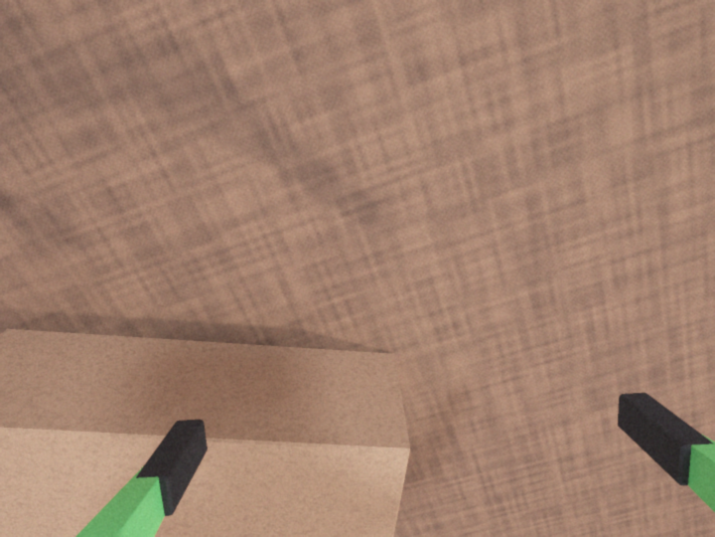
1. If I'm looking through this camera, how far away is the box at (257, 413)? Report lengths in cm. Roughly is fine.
Around 16 centimetres.
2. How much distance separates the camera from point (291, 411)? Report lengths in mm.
Around 167 millimetres.
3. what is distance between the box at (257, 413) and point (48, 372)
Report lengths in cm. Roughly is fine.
Around 8 centimetres.
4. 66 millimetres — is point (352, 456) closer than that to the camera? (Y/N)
N.
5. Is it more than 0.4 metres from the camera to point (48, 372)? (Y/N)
N.
